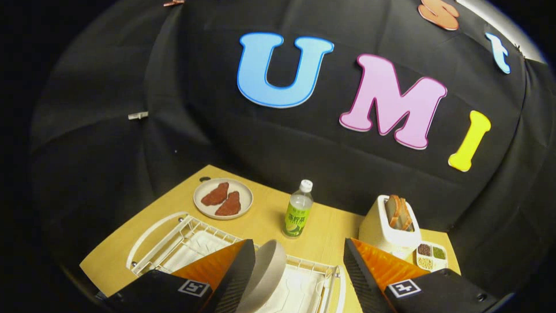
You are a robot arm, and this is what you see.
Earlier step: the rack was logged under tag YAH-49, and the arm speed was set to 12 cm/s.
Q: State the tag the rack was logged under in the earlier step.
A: YAH-49
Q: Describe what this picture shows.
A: A gripper reaches over a wooden table with a white rack, a plate of brown meat-like pieces, a green-labelled bottle and a white container, in front of a black cloth with colourful letters.
Q: Give me the range from the camera to the spot at pixel <333, 245>. Use centimetres. Write numbers in words.
A: forty-eight centimetres
Q: quick q: the green drink bottle at <297, 211> farther from cam than the wooden table at <329, 234>?
A: no
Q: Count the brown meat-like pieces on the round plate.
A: There are two pieces on the plate.
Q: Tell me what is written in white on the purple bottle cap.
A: The bottle cap is white, not purple.
